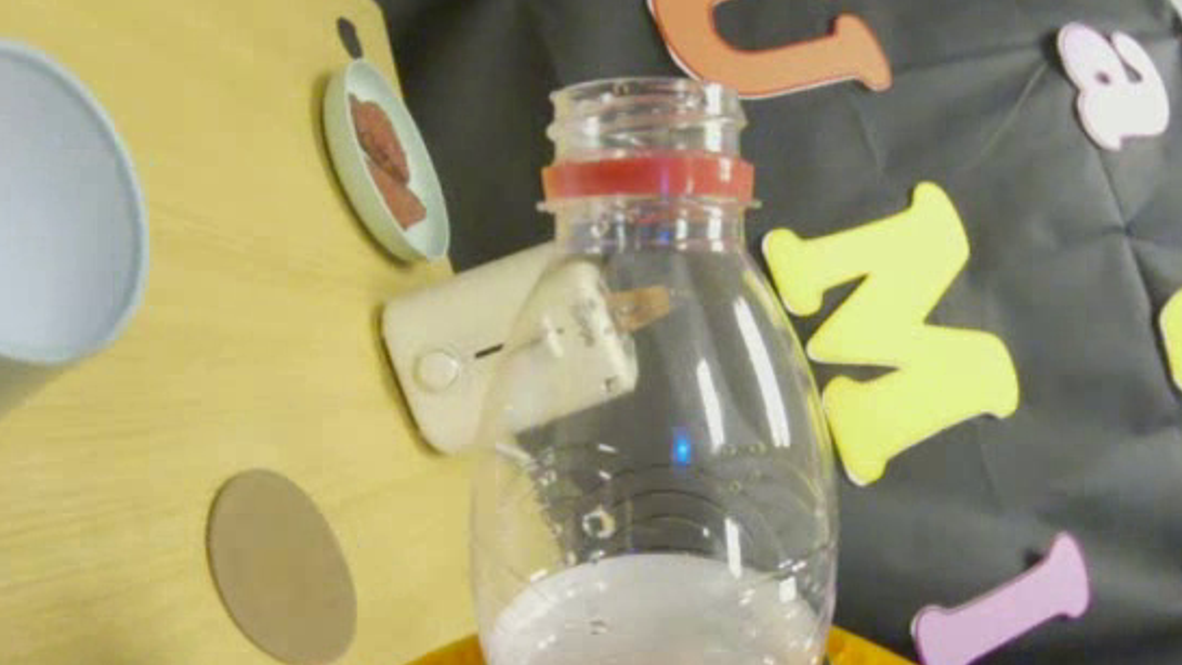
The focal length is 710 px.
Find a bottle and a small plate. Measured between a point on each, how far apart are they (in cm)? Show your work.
Bottle: at (659, 477), depth ~ 9.3 cm
Small plate: at (349, 87), depth ~ 53.1 cm
Gap in the image plane ~ 38.2 cm
Depth gap = 53.1 - 9.3 = 43.8 cm
Straight-line distance = sqrt(gap in the image plane**2 + depth gap**2) = sqrt(38.2**2 + 43.8**2) = 58.1 cm
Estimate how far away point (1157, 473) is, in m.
0.891
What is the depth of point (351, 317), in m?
0.459
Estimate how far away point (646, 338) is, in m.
0.096
